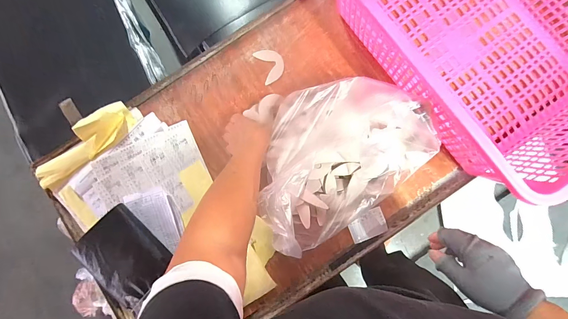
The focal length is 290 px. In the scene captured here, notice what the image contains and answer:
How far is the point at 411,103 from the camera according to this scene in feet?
1.464

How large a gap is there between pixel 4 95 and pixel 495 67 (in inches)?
62.01

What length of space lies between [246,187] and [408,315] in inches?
8.89

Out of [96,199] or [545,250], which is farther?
[545,250]

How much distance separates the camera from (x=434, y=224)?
1199 millimetres

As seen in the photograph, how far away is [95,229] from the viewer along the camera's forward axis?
1.672ft

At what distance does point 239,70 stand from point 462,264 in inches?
19.45

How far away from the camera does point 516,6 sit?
565mm

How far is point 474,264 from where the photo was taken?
0.349m

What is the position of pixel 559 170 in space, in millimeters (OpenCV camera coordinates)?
(394, 16, 416)

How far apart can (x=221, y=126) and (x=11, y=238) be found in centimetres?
150.5

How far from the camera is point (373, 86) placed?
0.468m

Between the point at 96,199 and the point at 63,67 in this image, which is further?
the point at 63,67

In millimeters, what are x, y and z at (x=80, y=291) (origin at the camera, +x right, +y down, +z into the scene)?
(-733, 475, 1045)

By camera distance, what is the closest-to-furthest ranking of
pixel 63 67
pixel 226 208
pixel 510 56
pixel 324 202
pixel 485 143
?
pixel 226 208
pixel 485 143
pixel 324 202
pixel 510 56
pixel 63 67

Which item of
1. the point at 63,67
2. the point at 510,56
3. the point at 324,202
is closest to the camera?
the point at 324,202

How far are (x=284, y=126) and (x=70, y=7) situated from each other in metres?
1.157

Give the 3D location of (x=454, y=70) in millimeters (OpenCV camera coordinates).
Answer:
(328, -172, 559)

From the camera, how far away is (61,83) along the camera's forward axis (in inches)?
41.31

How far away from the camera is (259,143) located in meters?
0.464

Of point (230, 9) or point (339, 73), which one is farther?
point (230, 9)

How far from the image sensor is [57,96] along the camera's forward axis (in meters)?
1.044

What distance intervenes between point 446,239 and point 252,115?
14.68 inches
